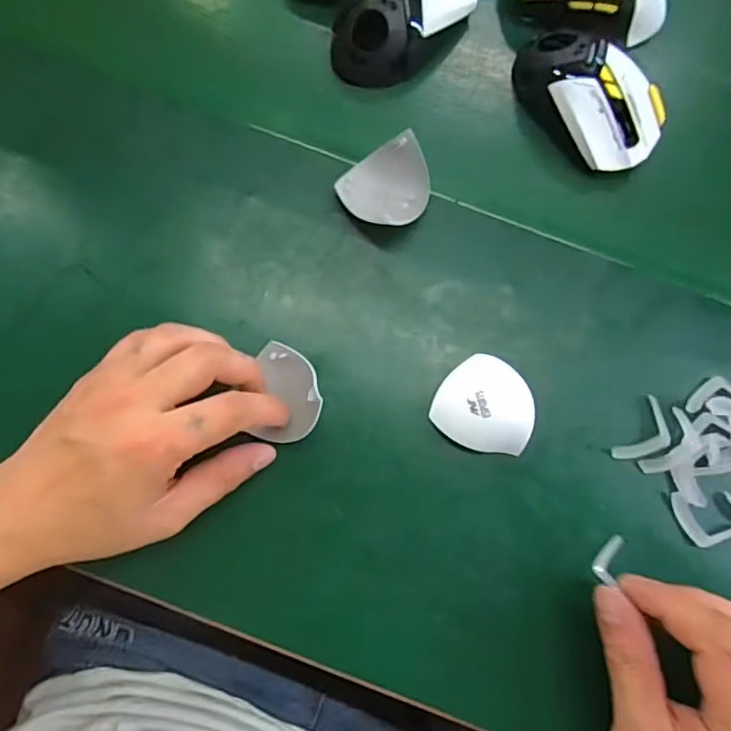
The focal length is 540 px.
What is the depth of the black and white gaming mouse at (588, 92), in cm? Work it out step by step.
Edges: (533, 38), (646, 160)
Physical size: about 11.6 cm
Size in the image = sqrt((646 - 533)^2 + (160 - 38)^2) = 166 px
Depth = focal length * physical size / size in the image = 540 * 11.6 / 166 = 37.7 cm
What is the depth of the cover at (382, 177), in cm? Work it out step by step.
Edges: (342, 205), (422, 150)
Physical size: about 6.3 cm
Size in the image = sqrt((422 - 342)^2 + (205 - 150)^2) = 97 px
Depth = focal length * physical size / size in the image = 540 * 6.3 / 97 = 35.1 cm
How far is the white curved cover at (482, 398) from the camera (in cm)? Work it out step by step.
Edges: (429, 408), (535, 408)
Physical size: about 6.5 cm
Size in the image = 535 - 429 = 106 px
Depth = focal length * physical size / size in the image = 540 * 6.5 / 106 = 33.1 cm
